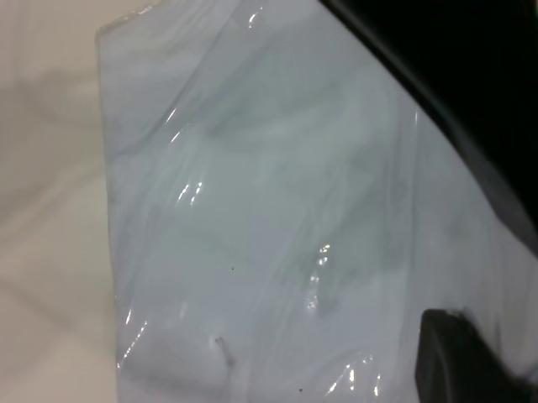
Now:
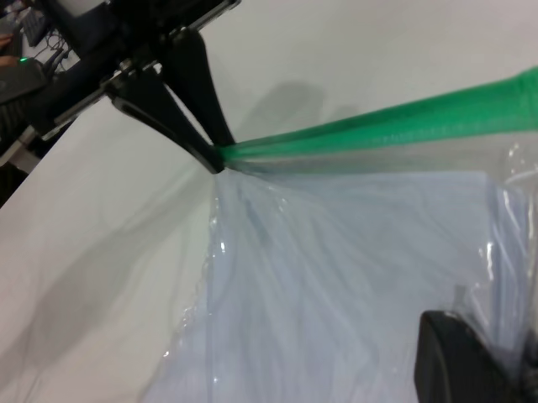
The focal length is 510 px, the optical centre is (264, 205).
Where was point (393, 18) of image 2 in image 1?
out of view
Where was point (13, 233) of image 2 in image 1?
out of view
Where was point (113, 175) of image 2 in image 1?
out of view
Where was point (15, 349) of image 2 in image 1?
out of view
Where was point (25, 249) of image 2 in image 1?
out of view
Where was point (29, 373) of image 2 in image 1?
out of view
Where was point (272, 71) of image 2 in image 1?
out of view
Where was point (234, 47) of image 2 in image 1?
out of view
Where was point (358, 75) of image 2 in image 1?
out of view
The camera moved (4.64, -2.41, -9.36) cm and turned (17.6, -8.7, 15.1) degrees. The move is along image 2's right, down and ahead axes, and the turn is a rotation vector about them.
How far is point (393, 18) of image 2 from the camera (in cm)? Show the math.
Same point in image 1: out of view, so can't triangulate
Estimated depth ~ 42.5 cm
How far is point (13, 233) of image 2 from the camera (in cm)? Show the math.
Same point in image 1: out of view, so can't triangulate
Estimated depth ~ 68.9 cm
